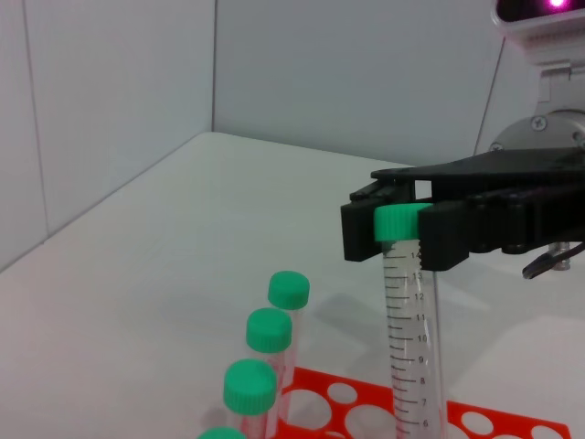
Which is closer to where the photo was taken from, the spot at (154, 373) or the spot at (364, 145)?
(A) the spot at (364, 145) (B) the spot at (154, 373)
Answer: B
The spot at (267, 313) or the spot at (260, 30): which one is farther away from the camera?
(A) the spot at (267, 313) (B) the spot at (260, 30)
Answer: B
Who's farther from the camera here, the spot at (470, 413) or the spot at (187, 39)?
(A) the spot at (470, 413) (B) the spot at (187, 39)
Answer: B
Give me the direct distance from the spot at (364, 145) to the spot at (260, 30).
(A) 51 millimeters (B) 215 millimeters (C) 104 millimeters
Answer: B
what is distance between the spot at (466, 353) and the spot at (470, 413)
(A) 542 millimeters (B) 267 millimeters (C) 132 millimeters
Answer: C
